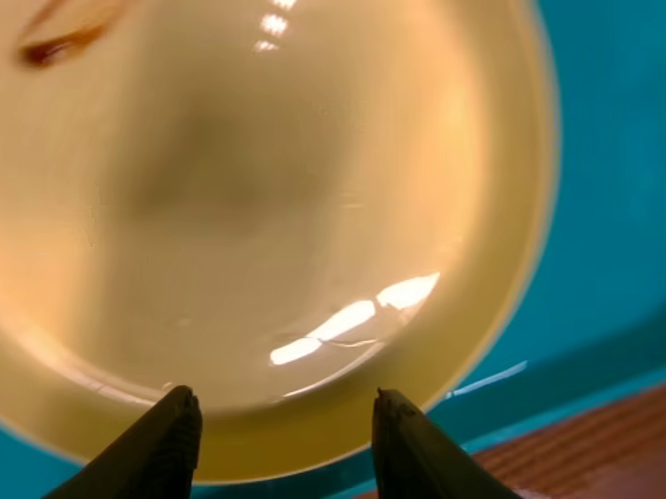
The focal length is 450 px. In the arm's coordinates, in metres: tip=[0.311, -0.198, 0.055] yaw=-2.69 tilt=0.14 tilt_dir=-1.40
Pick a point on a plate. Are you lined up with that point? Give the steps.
Plate: pixel (203, 208)
Spot straight below the gripper: (277, 303)
Offset right in the image ≈ -0.023 m
Offset up in the image ≈ 0.031 m
Image right, in the arm's axes = (cos(yaw), sin(yaw)) = (cos(-2.69), sin(-2.69)) = (-0.900, -0.436)
Image up, in the arm's axes = (-sin(yaw), cos(yaw)) = (0.436, -0.900)
Move = offset right · image right + offset up · image up = -0.023 · (-0.900, -0.436) + 0.031 · (0.436, -0.900) = (0.034, -0.018) m
Target = tip + move = (0.311, -0.198) + (0.034, -0.018) = (0.345, -0.216) m
Length of the move = √(0.034² + (-0.018)²) = 0.038 m
Lined up (within 0.02 m)? 0.038 ≥ 0.02, so no
